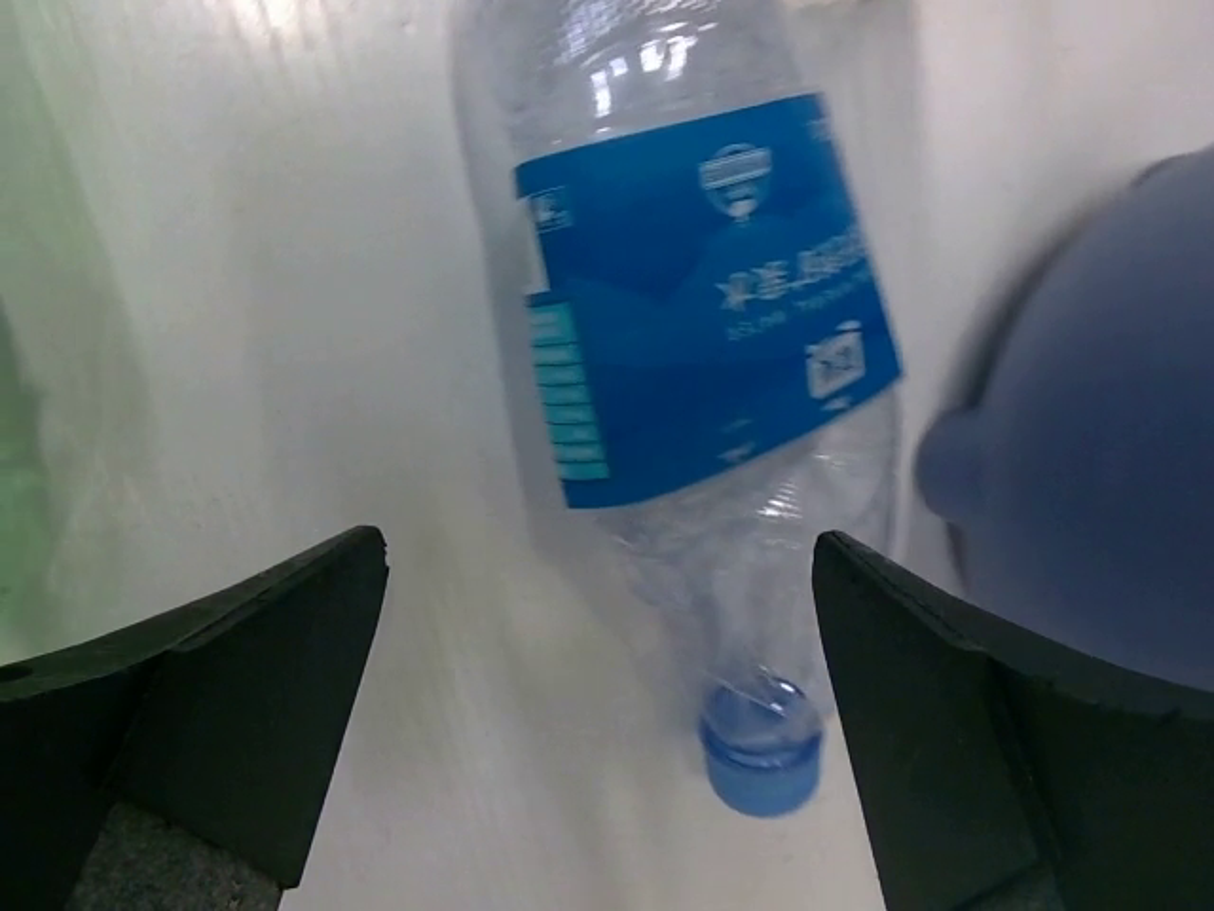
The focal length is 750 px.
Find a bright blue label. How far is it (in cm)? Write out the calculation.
Position in the image: (702, 304)
Endpoints: (657, 129), (740, 462)
Apparent span = √((740 − 657)² + (462 − 129)²) = 343 px
Real span ≈ 6.2 cm
Depth = focal length × real span / apparent span = 750 × 6.2 / 343 = 13.6 cm
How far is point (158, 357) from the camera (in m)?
0.145
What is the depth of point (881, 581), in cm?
11.2
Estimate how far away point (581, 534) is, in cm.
19.0
